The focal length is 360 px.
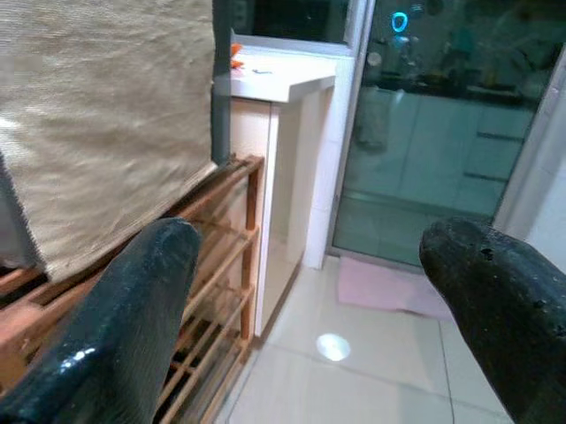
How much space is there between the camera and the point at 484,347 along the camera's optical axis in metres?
0.077

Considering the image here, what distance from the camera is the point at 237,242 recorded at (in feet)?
2.817

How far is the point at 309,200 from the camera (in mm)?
1286

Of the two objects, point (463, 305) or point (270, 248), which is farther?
point (270, 248)

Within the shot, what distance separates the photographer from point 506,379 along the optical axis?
0.072m

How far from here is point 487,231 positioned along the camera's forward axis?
0.082 meters

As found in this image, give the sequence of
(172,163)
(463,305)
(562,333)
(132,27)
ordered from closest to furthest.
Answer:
1. (562,333)
2. (463,305)
3. (132,27)
4. (172,163)

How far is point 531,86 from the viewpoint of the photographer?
1.169 metres

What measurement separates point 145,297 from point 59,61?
1.093 feet

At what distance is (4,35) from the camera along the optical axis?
0.270m

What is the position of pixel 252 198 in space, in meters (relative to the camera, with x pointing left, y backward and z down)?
(0.073, -0.838, -0.022)

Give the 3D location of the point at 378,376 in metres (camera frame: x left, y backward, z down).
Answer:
(-0.278, -1.035, 0.493)

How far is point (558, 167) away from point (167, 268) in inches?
51.24

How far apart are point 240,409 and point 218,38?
34.42 inches

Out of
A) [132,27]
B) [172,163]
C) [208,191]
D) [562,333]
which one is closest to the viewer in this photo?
[562,333]

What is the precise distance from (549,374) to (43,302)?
406 mm

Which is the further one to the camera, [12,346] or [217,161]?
[217,161]

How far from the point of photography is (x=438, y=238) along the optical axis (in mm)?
93

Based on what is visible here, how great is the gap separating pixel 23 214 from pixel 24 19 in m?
0.159

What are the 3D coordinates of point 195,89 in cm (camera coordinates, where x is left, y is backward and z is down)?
(12.8, -52.2, -17.3)

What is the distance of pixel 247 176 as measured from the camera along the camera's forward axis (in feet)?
2.688

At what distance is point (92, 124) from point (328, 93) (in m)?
0.925

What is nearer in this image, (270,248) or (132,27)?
(132,27)
